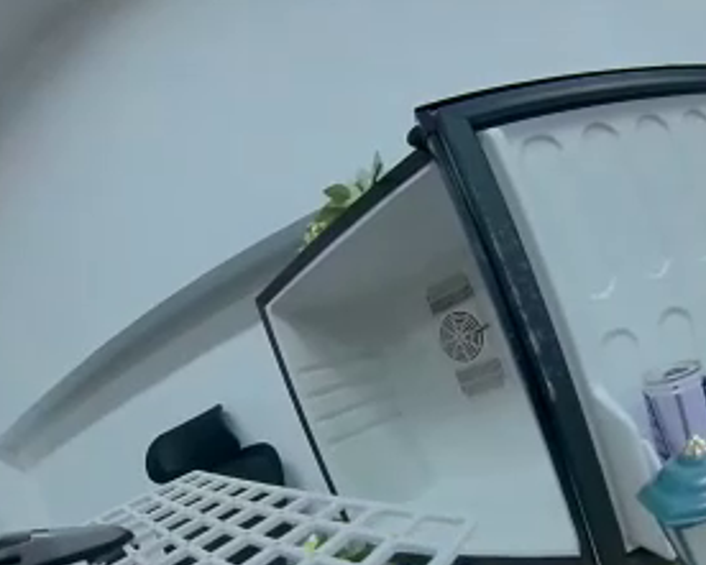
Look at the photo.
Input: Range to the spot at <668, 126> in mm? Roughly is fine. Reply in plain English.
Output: The spot at <668, 126> appears at a camera distance of 291 mm.
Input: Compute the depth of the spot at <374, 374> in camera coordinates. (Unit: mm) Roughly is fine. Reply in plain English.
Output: The range from the camera to the spot at <374, 374> is 671 mm.
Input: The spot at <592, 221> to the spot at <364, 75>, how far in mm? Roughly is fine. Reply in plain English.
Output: The estimated distance from the spot at <364, 75> to the spot at <592, 221> is 954 mm.
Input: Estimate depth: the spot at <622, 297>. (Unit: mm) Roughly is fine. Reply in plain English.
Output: The spot at <622, 297> lies at roughly 261 mm from the camera.
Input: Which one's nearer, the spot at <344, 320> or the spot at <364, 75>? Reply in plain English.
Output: Between the spot at <344, 320> and the spot at <364, 75>, the one that comes first in depth is the spot at <344, 320>.
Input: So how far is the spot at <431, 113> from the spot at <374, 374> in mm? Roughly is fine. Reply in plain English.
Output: Measured point to point, the spot at <431, 113> and the spot at <374, 374> are 464 mm apart.
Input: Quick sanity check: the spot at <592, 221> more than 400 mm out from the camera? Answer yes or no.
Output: no
